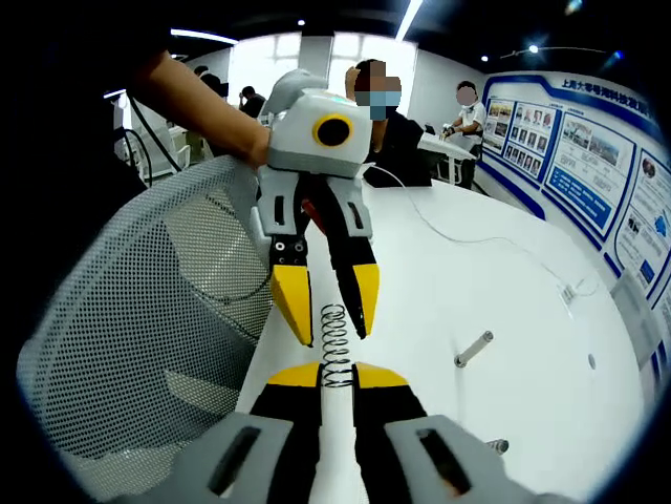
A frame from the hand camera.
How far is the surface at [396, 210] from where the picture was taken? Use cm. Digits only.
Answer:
45.9
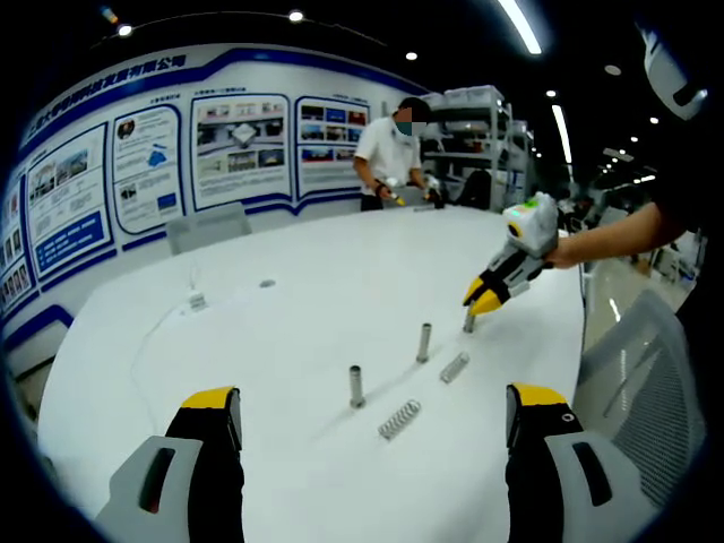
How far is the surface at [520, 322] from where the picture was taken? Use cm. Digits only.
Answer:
36.5
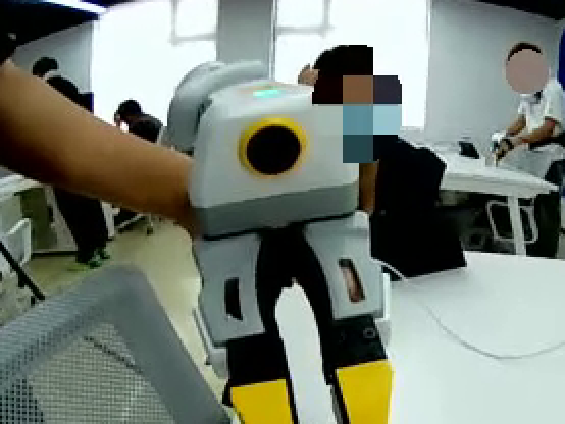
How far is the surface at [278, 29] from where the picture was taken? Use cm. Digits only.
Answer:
452.7
